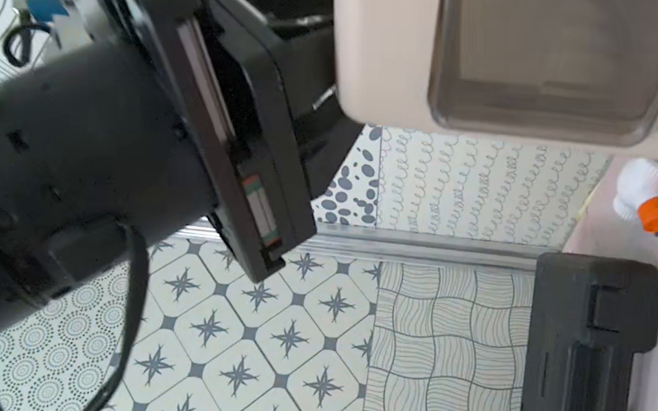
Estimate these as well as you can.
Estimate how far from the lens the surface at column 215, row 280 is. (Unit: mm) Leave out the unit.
808
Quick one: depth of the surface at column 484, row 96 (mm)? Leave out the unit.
159
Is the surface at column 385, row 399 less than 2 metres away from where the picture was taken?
yes
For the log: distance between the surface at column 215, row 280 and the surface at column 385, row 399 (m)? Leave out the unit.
0.290
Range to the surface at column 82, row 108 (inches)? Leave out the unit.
6.2
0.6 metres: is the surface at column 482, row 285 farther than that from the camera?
yes
